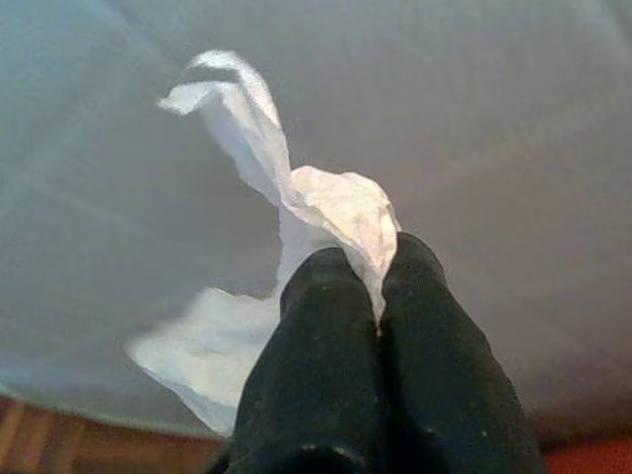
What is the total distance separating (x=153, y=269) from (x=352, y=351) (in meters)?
0.243

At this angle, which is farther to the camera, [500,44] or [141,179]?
[141,179]

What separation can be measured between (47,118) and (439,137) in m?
0.137

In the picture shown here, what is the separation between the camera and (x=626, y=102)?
151 mm

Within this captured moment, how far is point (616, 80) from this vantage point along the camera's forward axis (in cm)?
14.5

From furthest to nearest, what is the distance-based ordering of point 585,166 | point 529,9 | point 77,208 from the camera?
point 77,208
point 585,166
point 529,9

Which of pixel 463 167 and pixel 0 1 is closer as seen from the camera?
pixel 0 1

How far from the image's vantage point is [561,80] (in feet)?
0.482

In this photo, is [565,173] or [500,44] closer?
[500,44]

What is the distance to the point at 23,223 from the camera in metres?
0.251

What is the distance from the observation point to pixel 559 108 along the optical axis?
6.13 inches

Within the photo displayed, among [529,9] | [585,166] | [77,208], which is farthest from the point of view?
[77,208]

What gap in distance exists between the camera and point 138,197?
0.710 ft

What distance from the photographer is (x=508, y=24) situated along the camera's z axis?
0.438 ft

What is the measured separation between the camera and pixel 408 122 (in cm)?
16.8

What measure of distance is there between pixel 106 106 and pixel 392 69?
9.6cm

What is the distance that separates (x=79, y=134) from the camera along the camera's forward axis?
18.6 centimetres

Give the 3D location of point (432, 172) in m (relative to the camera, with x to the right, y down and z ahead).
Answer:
(0.044, -0.024, 0.188)

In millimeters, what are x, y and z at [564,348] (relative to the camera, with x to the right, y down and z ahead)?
(159, 72, 315)

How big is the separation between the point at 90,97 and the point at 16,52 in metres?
0.023

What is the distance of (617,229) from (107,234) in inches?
9.15

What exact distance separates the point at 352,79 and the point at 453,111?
3.5 centimetres

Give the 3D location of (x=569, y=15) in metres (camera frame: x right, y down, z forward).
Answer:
(0.067, -0.059, 0.130)
